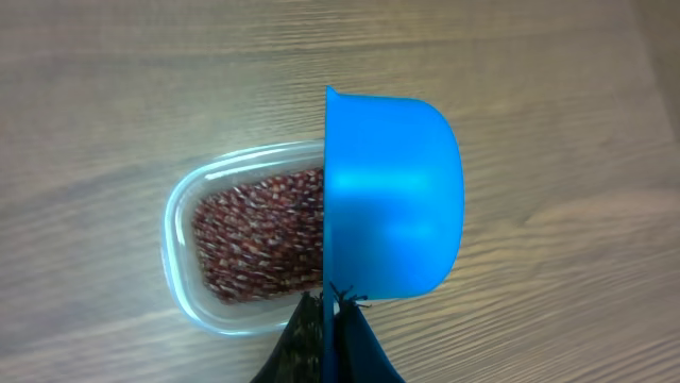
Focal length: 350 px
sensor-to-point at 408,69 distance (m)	0.355
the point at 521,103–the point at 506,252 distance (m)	0.166
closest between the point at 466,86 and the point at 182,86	point at 182,86
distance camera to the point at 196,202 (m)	0.231
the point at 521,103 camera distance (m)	0.380
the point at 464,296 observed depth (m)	0.331
